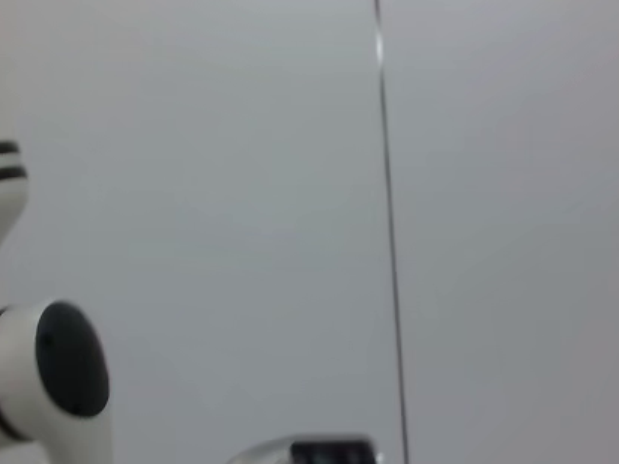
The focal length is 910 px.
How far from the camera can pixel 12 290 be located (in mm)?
804

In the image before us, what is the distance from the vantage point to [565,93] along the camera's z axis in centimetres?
87.5

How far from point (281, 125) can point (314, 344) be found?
0.679ft

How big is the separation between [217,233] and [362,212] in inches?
5.33

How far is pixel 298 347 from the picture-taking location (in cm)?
80.9

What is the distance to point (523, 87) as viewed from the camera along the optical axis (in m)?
0.874

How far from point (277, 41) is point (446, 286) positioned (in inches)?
11.11

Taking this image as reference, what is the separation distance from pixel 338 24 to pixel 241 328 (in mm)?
307

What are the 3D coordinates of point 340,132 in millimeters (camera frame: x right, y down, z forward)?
(29, -93, 853)

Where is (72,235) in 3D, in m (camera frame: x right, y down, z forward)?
(-0.214, 0.003, 0.817)

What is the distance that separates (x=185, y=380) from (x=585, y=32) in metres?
0.504

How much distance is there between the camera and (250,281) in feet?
2.686

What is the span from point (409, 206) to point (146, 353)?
0.273 metres

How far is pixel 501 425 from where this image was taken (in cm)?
80.5

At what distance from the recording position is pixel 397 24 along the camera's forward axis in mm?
880

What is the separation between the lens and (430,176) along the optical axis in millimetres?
850

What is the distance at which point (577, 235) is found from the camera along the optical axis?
84.6 cm

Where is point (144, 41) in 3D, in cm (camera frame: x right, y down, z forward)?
(-15.7, -18.2, 85.9)
